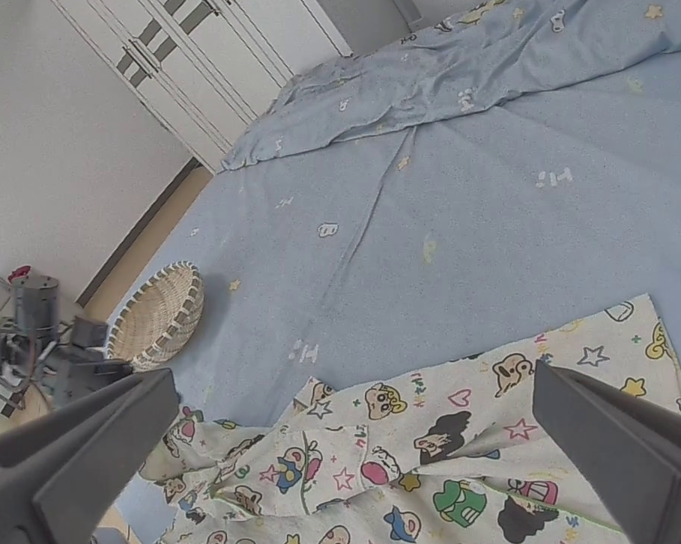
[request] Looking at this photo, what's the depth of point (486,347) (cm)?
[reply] Depth: 40.9cm.
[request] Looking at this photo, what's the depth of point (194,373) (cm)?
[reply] Depth: 69.8cm.
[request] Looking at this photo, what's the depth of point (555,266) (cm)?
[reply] Depth: 40.8cm.
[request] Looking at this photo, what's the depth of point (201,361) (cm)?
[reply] Depth: 70.6cm.
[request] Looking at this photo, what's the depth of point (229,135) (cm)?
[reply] Depth: 213.8cm.
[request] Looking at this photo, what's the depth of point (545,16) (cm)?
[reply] Depth: 58.7cm.
